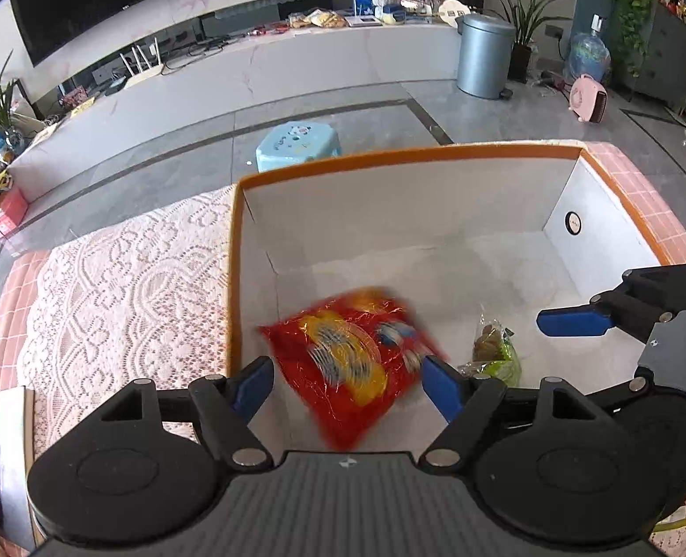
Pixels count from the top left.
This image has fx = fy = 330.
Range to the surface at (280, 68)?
1212 millimetres
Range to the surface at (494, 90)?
1251 millimetres
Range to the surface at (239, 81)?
1211 millimetres
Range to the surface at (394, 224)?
272 millimetres
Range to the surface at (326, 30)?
1129 millimetres
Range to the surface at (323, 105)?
1283 millimetres
